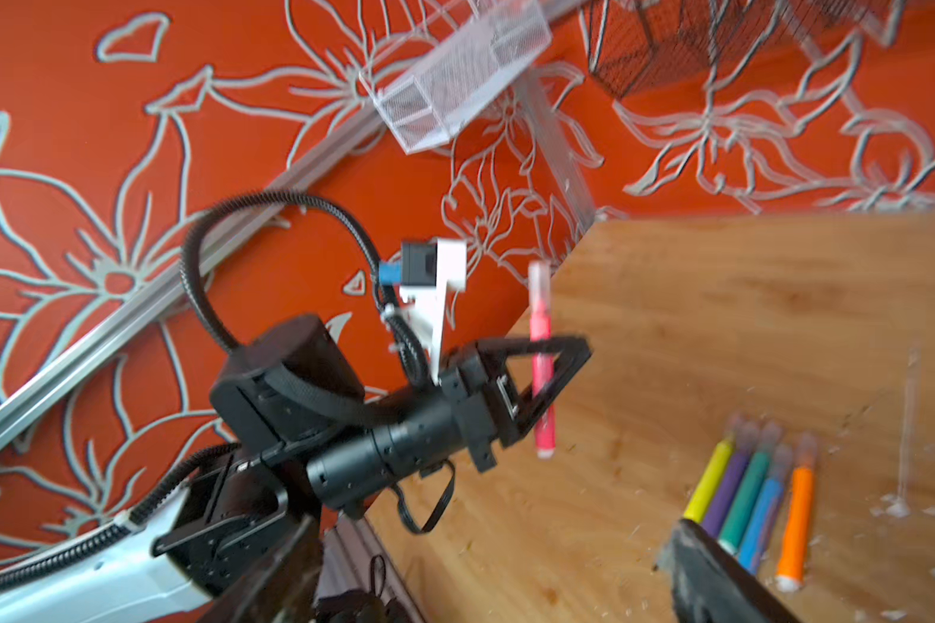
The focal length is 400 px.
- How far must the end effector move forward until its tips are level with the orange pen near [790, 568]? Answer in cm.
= 13.7
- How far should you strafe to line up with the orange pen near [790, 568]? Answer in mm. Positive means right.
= 243
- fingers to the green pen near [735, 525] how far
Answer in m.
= 0.372
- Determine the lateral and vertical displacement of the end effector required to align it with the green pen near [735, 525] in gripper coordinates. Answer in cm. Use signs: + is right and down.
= 22.3, 23.8
